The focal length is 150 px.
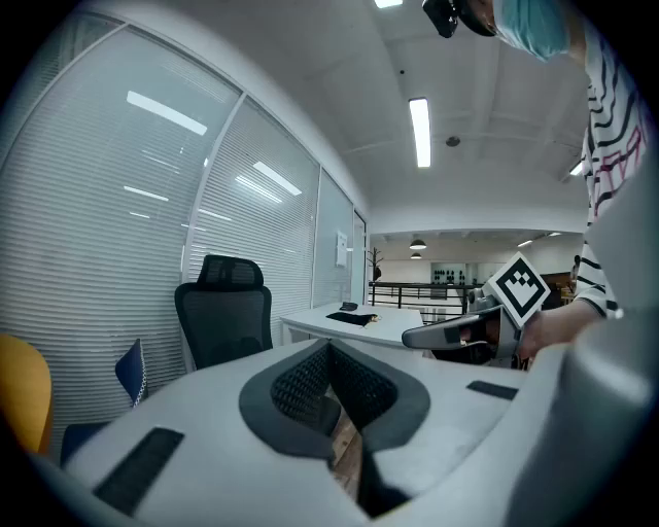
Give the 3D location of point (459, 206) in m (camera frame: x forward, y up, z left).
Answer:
(2.497, 1.143, -2.645)

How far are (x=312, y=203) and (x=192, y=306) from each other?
4.439 ft

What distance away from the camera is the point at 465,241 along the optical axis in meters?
3.15

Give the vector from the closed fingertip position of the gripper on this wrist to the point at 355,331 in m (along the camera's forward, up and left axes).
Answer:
(0.759, -0.359, -0.150)

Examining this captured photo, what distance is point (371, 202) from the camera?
338.5cm

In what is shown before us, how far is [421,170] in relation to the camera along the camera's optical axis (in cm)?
252.2

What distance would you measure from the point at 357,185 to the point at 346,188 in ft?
2.08

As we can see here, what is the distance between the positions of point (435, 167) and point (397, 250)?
2.26m

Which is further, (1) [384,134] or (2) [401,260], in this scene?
(2) [401,260]

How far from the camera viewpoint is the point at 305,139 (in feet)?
4.60

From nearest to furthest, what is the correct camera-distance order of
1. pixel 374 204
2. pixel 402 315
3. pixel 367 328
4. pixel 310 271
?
1. pixel 367 328
2. pixel 402 315
3. pixel 310 271
4. pixel 374 204

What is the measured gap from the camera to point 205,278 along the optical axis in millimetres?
581

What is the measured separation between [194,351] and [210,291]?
0.28 metres

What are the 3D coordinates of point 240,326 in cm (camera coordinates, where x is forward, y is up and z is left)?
(69.4, -32.6, 44.9)

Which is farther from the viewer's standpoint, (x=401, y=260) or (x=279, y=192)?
(x=401, y=260)

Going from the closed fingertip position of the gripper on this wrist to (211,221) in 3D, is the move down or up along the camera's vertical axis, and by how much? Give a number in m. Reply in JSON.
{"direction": "up", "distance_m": 0.273}

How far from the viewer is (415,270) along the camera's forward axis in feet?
12.76

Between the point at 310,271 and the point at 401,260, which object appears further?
the point at 401,260

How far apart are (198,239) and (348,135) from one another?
2.58m

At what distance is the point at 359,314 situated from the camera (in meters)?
1.30

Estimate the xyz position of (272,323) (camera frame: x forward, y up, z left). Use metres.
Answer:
(1.056, -0.448, 0.414)

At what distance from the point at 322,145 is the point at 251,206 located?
4.749 ft

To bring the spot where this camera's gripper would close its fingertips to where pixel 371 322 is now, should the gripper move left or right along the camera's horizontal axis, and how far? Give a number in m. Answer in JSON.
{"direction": "right", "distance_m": 0.295}

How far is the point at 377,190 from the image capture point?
330.0 centimetres

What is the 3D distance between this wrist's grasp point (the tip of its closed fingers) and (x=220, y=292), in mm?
777

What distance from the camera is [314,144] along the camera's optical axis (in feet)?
5.10

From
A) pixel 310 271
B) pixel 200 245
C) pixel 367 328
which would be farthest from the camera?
pixel 310 271
